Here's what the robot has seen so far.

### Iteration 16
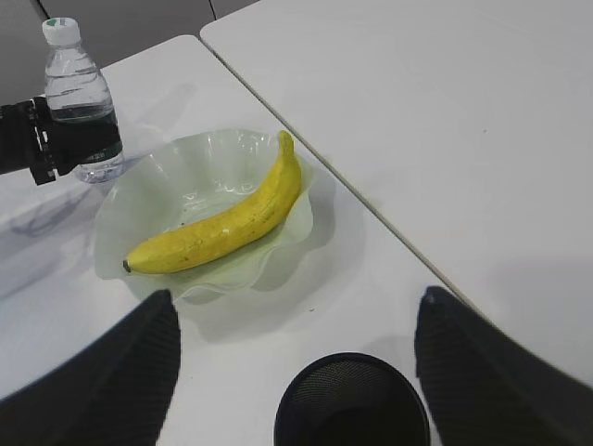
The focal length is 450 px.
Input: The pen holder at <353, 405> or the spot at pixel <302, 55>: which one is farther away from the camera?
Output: spot at pixel <302, 55>

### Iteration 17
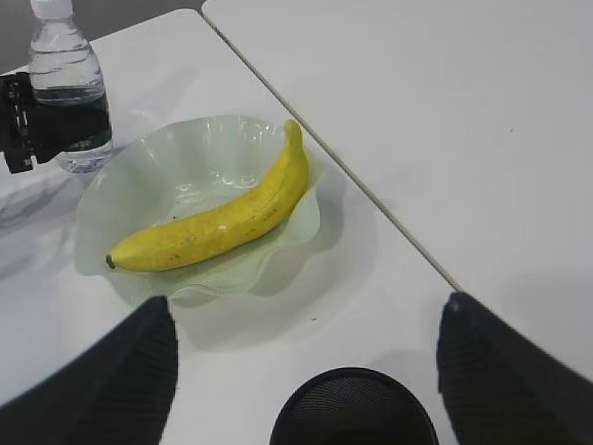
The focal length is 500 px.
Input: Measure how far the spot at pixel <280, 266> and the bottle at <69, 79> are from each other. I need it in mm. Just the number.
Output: 260
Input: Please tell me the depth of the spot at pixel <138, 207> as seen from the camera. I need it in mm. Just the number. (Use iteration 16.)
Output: 488
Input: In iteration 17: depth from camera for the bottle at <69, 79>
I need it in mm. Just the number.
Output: 468
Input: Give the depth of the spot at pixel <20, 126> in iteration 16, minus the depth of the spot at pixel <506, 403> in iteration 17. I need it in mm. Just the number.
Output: 348
